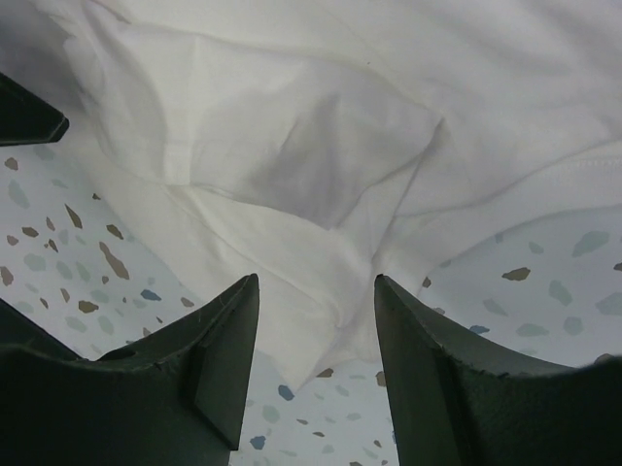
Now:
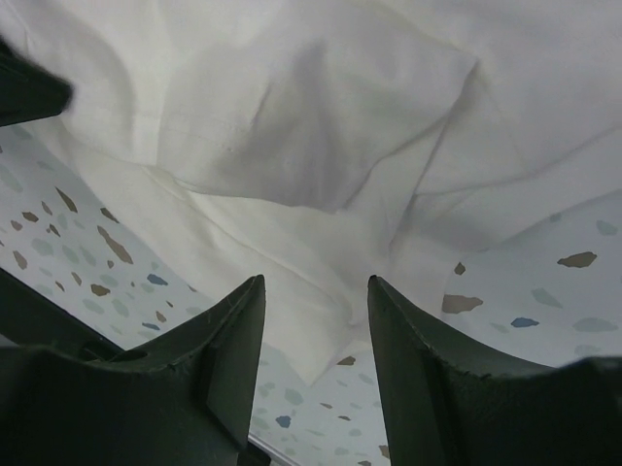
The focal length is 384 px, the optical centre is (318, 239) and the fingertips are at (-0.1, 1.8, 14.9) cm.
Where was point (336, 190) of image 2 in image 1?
[333, 209]
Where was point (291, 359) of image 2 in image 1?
[279, 364]
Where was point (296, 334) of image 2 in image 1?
[287, 339]
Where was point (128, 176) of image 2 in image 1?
[147, 194]
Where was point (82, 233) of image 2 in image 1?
[81, 249]
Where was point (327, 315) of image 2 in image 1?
[316, 321]
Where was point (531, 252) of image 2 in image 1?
[482, 268]
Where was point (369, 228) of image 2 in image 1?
[357, 244]
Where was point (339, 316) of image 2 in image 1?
[328, 323]
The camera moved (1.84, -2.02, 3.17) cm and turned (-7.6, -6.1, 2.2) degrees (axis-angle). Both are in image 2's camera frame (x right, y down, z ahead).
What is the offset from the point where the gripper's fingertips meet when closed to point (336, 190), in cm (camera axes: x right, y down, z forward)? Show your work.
Match in image 1: (333, 209)
Lens distortion: small
With the camera's turn undone = (333, 209) rotated by (7.6, 6.1, -2.2) degrees = (373, 155)
Disparity in x = 373 − 336 = 37 px
Pixels from centre = 373 − 318 = 55 px
Depth = (focal length × move right − pixels from centre × move ahead) ÷ disparity = (384 × 1.84 − 55 × 3.17) ÷ 37 = (706.56 − 174.35) ÷ 37 = 532.21 ÷ 37 = 14.4 cm
Right of the camera = (x − centre x) × depth ÷ focal length = (336 − 318) × 14.4 ÷ 384 = 0.7 cm
Down from the camera = (y − centre y) × depth ÷ focal length = (190 − 239) × 14.4 ÷ 384 = -1.8 cm
Offset = (right, down, depth) − fingertips = (0.7, -1.8, 14.4) − (-0.1, 1.8, 14.9) = (0.8, -3.6, -0.5) cm
Between the fingers? no
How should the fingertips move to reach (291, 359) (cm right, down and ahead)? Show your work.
Match in image 1: (279, 364)
Lens distortion: small
With the camera's turn undone = (279, 364) rotated by (7.6, 6.1, -2.2) degrees = (324, 310)
Disparity in y = 310 − 359 = -49 px
Pixels from centre = 310 − 239 = 71 px
Depth = (focal length × move down − pixels from centre × move ahead) ÷ disparity = (384 × (-2.02) − 71 × 3.17) ÷ (-49) = (-775.68 − 225.07) ÷ (-49) = -1000.75 ÷ (-49) = 20.4 cm
Right of the camera = (x − centre x) × depth ÷ focal length = (291 − 318) × 20.4 ÷ 384 = -1.4 cm
Down from the camera = (y − centre y) × depth ÷ focal length = (359 − 239) × 20.4 ÷ 384 = 6.4 cm
Offset = (right, down, depth) − fingertips = (-1.4, 6.4, 20.4) − (-0.1, 1.8, 14.9) = (-1.3, 4.6, 5.5) cm
Between the fingers? no
